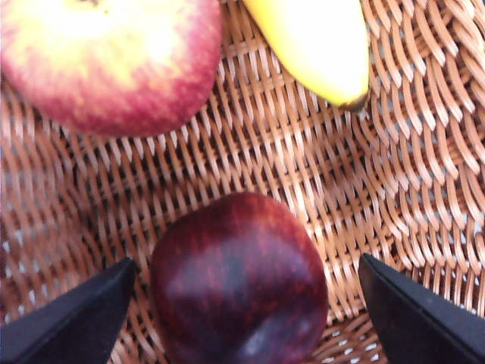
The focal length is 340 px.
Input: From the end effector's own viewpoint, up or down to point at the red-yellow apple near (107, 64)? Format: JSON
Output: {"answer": "up"}
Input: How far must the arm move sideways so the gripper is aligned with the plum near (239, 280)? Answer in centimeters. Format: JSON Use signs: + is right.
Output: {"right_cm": -0.4}
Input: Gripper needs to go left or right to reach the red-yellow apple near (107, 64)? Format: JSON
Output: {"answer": "left"}
